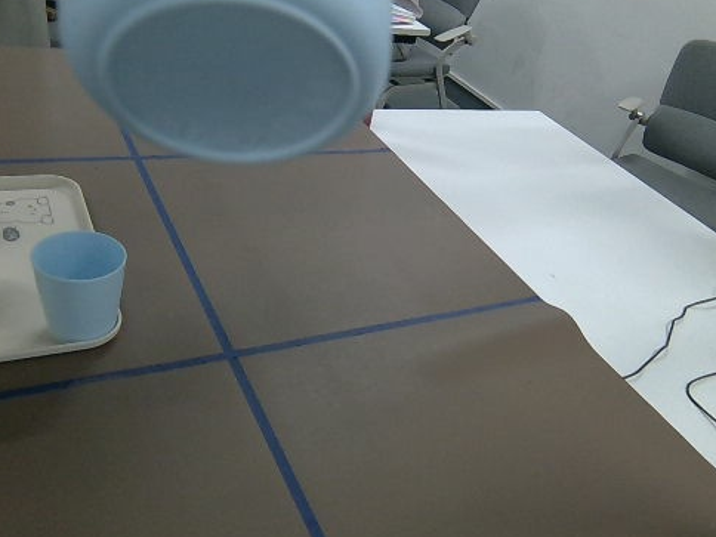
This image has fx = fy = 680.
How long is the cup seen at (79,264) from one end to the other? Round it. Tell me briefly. End to end, the cup seen at (79,264) spans about 10 cm.
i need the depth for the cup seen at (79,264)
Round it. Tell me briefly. Relative to the camera, the cup seen at (79,264) sits at a depth of 63 cm.
